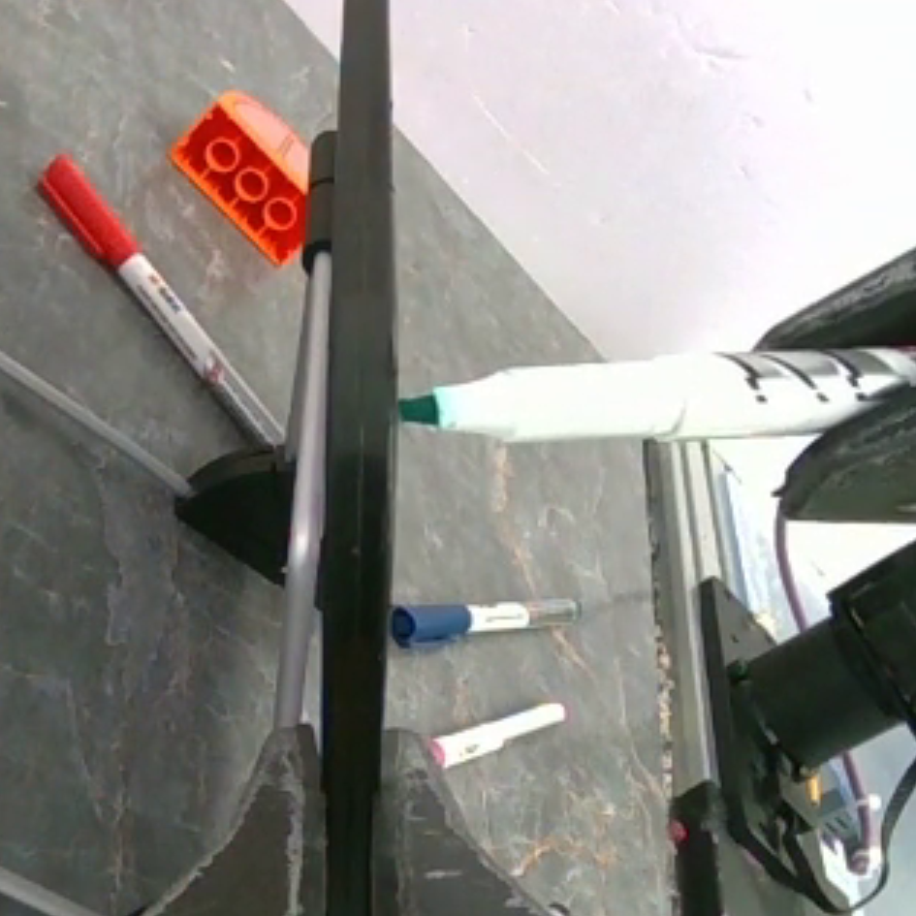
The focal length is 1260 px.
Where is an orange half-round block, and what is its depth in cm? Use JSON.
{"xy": [245, 155], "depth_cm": 50.2}
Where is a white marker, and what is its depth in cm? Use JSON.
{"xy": [475, 742], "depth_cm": 42.4}
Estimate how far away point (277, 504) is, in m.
0.381
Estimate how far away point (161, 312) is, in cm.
42.1
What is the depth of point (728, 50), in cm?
73.2
